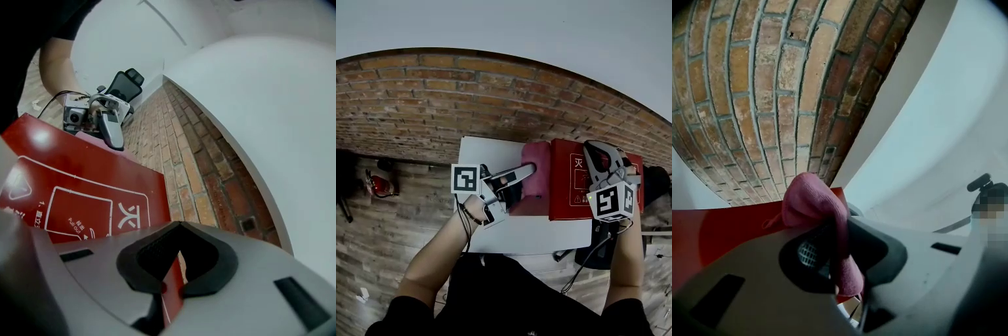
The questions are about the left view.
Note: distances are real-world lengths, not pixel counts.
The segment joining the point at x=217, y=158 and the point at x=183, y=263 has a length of 40 cm.
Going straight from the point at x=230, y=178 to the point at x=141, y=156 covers 65 cm.
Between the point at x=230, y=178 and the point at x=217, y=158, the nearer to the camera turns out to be the point at x=230, y=178.
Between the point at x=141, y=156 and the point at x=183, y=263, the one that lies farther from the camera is the point at x=141, y=156.
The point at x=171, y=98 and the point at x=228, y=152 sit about 93 cm from each other.
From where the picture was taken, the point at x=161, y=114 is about 89 cm away.
